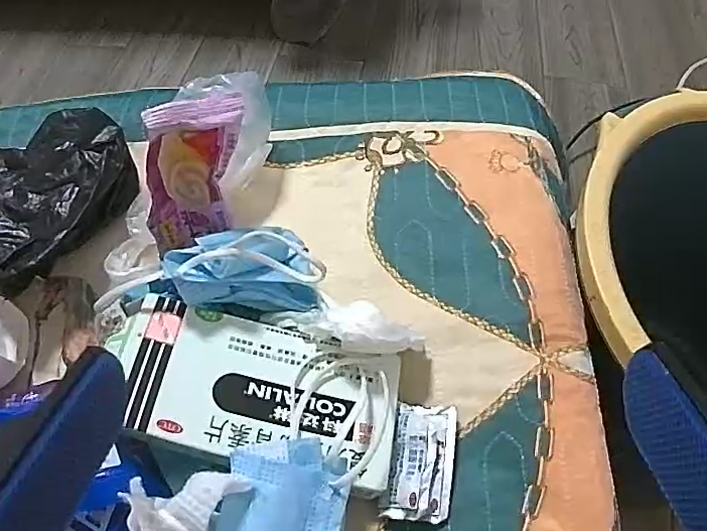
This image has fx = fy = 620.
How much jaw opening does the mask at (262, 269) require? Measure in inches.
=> Approximately 1.5 in.
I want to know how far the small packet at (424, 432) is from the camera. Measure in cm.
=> Approximately 26.8 cm.
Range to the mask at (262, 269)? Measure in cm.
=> Approximately 29.4 cm.
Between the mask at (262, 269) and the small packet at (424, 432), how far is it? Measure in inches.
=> Approximately 4.3 in.
